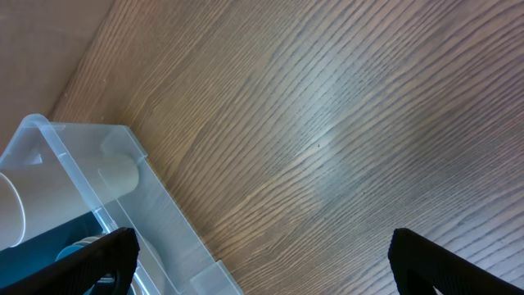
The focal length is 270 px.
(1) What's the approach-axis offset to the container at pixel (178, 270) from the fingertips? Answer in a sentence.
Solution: Moving straight along its axis, the tool tip reaches the level of the container at pixel (178, 270) after 24.6 cm.
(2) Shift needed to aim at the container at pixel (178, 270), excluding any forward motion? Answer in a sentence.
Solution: Depth aside, aligning with the container at pixel (178, 270) needs a move of 13.8 cm left and 30.3 cm down.
